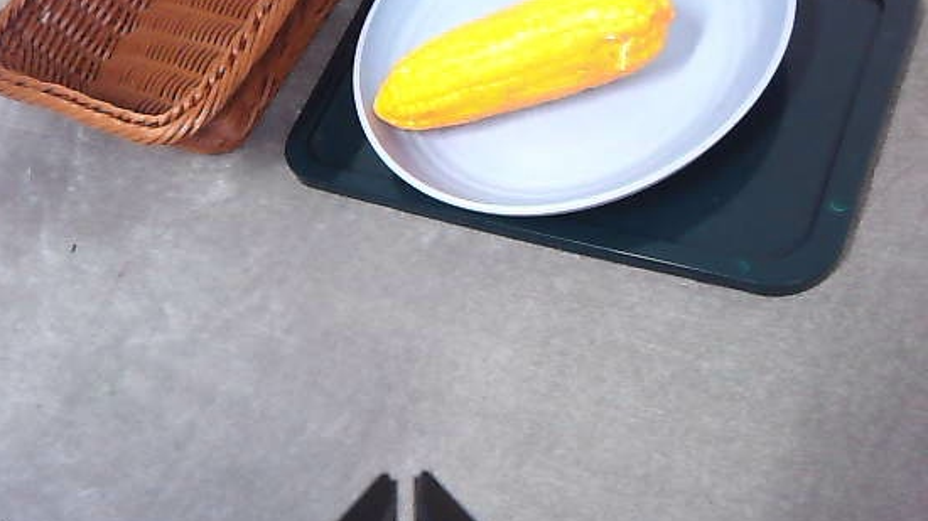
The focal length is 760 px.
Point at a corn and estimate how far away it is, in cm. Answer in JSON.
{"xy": [527, 48], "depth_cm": 32.5}
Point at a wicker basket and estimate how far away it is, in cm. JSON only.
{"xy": [103, 37], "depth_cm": 51.2}
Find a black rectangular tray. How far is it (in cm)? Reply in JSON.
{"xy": [792, 162], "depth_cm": 30.9}
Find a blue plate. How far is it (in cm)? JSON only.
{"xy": [726, 12], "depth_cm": 33.5}
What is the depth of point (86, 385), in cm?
40.2
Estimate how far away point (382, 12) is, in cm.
39.2
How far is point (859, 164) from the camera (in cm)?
29.7
